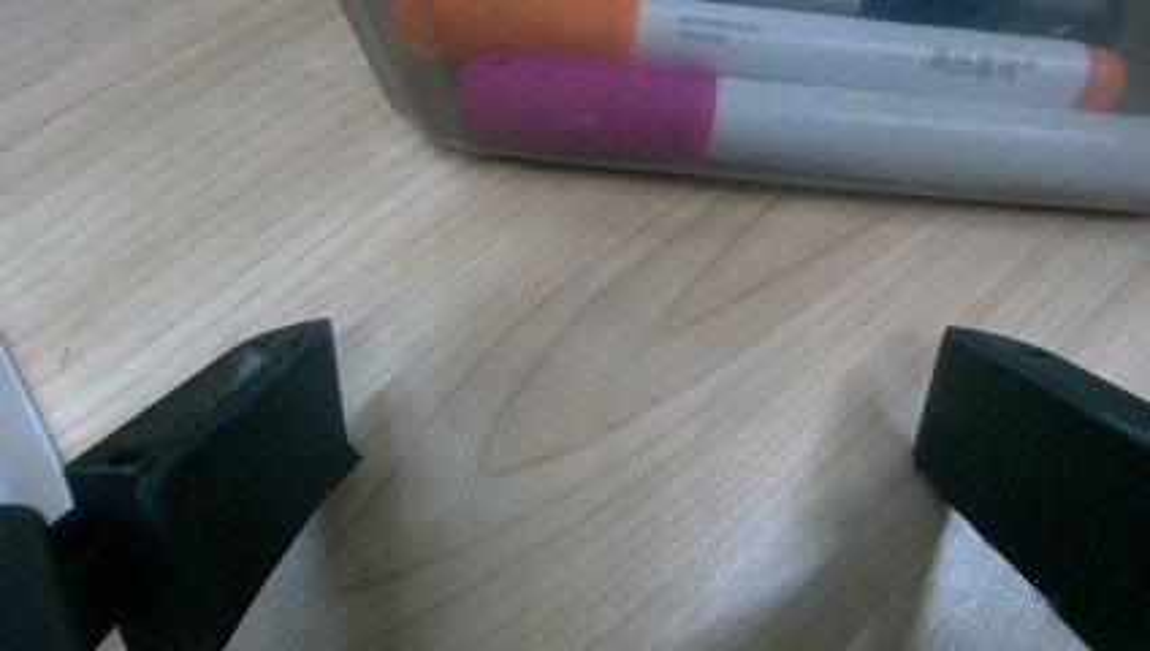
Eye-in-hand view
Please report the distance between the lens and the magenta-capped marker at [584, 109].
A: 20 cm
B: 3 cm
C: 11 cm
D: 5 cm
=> C
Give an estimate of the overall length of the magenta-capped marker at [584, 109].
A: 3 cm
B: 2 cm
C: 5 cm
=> C
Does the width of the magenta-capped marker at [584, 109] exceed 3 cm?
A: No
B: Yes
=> A
